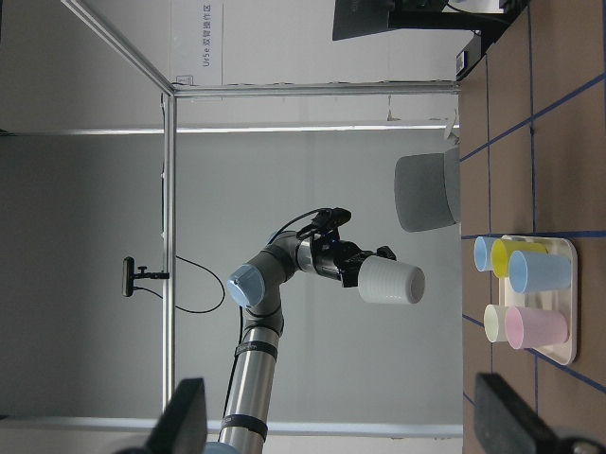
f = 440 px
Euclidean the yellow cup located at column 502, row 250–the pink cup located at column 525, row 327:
158 millimeters
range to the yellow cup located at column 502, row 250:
848 millimeters
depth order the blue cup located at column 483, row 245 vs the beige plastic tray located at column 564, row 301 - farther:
the blue cup
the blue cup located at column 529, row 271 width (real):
64 millimeters
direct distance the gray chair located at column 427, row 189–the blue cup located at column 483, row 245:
1244 millimeters
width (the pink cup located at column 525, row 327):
67 millimeters
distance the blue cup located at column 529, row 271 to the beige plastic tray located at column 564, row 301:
97 millimeters
